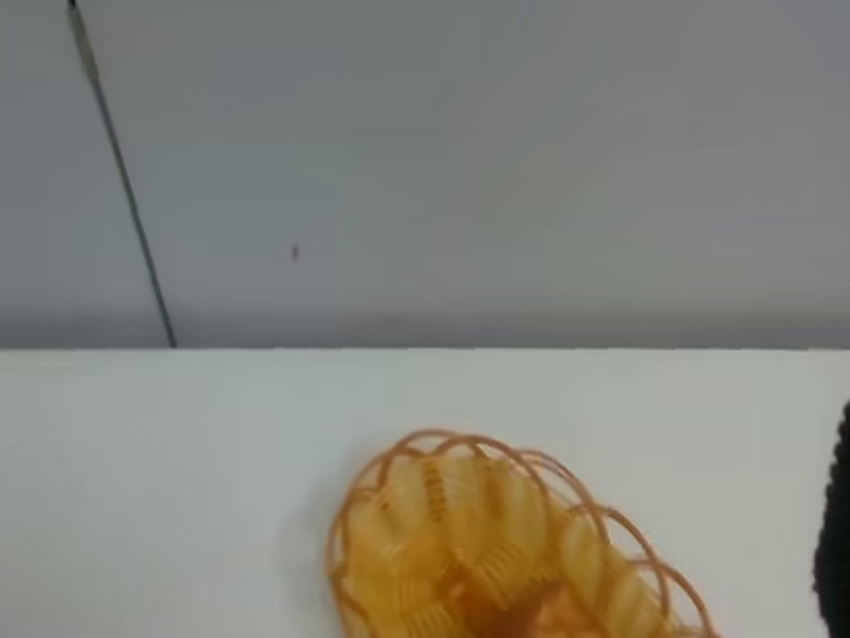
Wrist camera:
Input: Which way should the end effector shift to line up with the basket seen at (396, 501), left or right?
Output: Right.
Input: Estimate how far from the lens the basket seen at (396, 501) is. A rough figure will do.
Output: 554 millimeters.
